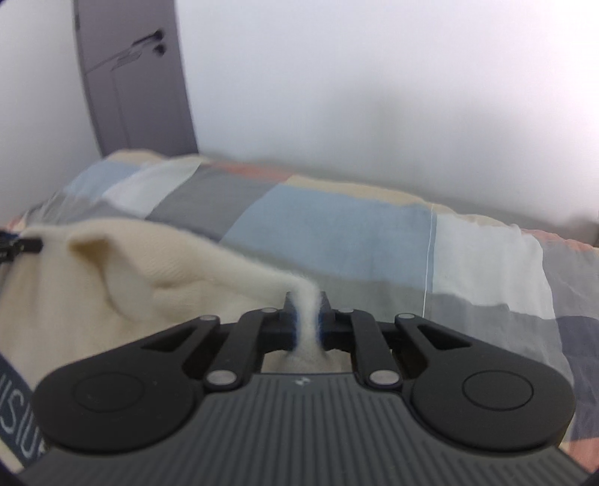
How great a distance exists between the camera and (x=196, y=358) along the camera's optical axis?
68 mm

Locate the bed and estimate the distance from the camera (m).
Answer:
(337,232), 0.343 m

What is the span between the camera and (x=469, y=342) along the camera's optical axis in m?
0.070

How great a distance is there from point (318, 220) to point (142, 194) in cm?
33.9

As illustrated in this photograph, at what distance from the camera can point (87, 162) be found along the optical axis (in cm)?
134.9

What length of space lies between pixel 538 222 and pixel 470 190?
0.289m

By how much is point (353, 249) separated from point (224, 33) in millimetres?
872

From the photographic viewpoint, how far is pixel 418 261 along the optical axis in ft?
0.957

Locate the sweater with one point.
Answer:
[112,299]

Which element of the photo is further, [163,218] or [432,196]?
[432,196]

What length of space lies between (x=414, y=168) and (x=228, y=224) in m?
0.638

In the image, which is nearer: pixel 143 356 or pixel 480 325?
pixel 143 356

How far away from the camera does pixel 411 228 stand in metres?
0.339

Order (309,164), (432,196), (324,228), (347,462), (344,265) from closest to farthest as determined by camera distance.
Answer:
(347,462) → (344,265) → (324,228) → (432,196) → (309,164)

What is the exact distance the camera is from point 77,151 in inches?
49.63

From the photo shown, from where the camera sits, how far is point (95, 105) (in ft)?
3.919

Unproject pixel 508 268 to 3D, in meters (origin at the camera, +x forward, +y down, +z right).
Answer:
(0.266, 0.041, 0.242)

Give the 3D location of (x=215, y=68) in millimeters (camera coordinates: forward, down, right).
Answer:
(832, -588, -316)

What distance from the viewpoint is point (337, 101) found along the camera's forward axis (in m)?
0.764
